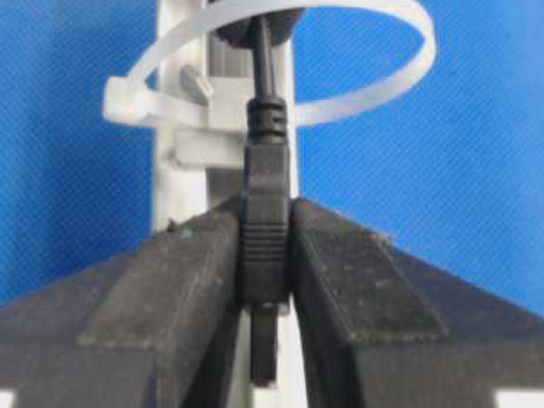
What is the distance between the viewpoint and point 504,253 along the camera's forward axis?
21.6cm

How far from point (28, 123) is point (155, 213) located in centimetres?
5.0

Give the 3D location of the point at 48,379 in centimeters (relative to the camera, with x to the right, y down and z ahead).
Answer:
(-1.7, 1.4, 7.1)

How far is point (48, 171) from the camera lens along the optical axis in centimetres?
20.6

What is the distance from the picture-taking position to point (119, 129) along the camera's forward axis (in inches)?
8.40

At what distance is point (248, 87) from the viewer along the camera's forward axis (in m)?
0.179

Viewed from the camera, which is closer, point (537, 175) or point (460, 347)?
point (460, 347)

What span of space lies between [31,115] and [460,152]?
103 mm

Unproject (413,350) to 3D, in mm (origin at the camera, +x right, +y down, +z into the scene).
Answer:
(11, 12, 75)

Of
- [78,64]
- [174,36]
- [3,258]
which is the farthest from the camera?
[78,64]

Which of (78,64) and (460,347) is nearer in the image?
(460,347)

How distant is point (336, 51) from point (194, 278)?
0.466 ft

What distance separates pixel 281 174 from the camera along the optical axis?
149mm

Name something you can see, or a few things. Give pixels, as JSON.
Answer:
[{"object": "wire", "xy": [268, 198]}]

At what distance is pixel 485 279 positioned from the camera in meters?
0.212

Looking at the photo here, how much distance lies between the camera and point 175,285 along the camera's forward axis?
0.096m

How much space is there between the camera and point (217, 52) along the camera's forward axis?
0.198m
